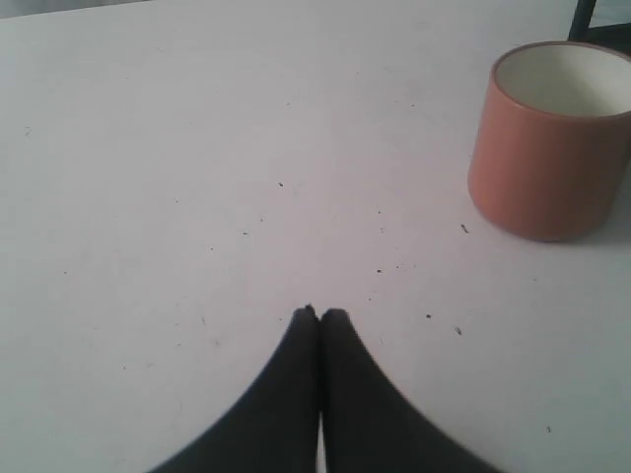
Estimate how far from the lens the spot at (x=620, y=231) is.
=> approx. 284 mm
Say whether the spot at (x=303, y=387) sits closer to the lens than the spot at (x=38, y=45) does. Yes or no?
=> yes
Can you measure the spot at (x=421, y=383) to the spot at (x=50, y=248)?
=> approx. 246 mm
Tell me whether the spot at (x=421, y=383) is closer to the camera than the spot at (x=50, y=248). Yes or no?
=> yes
